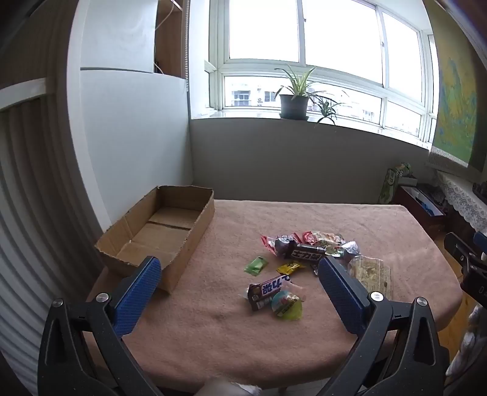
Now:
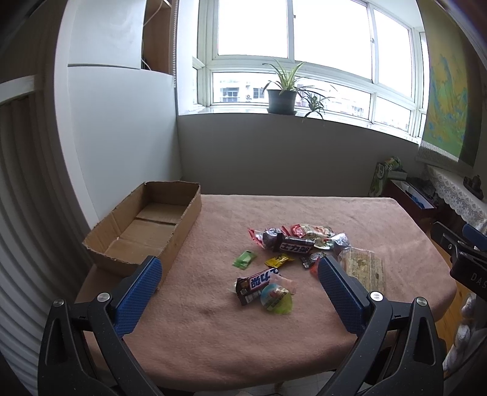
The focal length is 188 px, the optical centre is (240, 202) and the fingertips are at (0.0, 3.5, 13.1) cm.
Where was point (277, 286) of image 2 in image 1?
[288, 293]
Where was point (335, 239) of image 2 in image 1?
[345, 247]
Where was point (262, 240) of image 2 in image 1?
[274, 247]
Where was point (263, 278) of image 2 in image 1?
[274, 285]
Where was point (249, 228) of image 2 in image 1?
[261, 235]
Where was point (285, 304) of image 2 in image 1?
[294, 310]
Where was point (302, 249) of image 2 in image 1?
[313, 257]
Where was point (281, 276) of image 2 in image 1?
[292, 283]
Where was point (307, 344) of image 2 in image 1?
[314, 349]
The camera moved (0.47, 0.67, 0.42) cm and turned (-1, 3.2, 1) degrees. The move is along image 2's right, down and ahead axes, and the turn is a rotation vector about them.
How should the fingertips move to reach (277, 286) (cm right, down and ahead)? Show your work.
In image 1: (288, 293)
Lens distortion: too large to triangulate
Depth by eye ≈ 24.7 cm
Right of the camera ≈ 5.3 cm
Down from the camera ≈ 12.0 cm
Offset = (right, down, depth) - fingertips = (5.3, 12.0, 24.7) - (0.0, 3.5, 13.1) = (5.3, 8.5, 11.6) cm
Between the fingers? no
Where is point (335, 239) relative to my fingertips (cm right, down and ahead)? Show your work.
In image 1: (345, 247)
Lens distortion: too large to triangulate
Depth by eye ≈ 31.7 cm
Right of the camera ≈ 17.9 cm
Down from the camera ≈ 6.9 cm
Offset = (right, down, depth) - fingertips = (17.9, 6.9, 31.7) - (0.0, 3.5, 13.1) = (17.9, 3.4, 18.6) cm
Between the fingers? no
